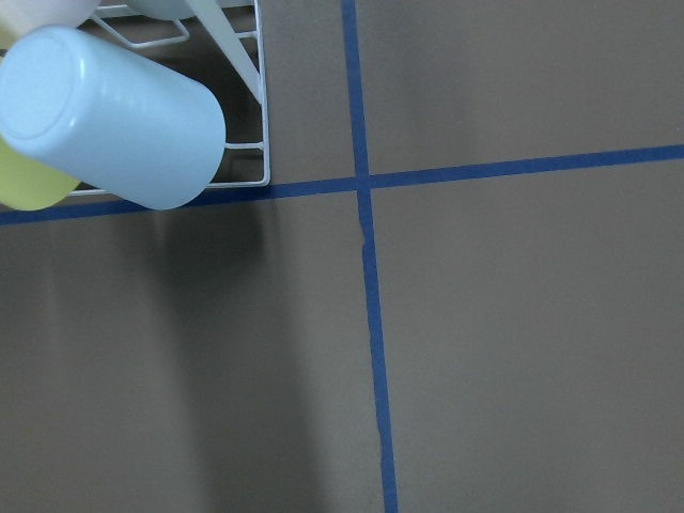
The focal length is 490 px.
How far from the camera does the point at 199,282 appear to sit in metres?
0.359

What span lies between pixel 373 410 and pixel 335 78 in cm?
24.1

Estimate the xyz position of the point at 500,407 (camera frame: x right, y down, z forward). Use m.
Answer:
(0.113, 0.110, 0.356)

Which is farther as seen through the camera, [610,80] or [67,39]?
[610,80]

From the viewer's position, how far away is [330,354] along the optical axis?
1.176ft

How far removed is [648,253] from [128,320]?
377 mm

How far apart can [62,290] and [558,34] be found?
0.401 meters

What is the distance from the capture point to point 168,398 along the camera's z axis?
362 mm

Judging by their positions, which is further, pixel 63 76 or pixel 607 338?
pixel 607 338

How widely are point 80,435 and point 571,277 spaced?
37.6cm

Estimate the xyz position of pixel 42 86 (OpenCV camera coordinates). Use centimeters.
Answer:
(-12.0, -6.7, 19.6)

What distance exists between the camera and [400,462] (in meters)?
0.359

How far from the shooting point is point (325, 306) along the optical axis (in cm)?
35.8

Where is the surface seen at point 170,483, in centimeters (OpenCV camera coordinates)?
(-12.7, 16.9, 36.4)

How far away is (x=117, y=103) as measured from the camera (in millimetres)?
205

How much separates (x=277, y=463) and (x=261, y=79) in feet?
0.904

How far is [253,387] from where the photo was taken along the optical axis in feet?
1.182

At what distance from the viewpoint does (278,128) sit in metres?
0.354

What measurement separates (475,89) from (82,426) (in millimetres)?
376

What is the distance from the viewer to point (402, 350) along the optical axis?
0.357 metres

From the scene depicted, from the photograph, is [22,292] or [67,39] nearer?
[67,39]
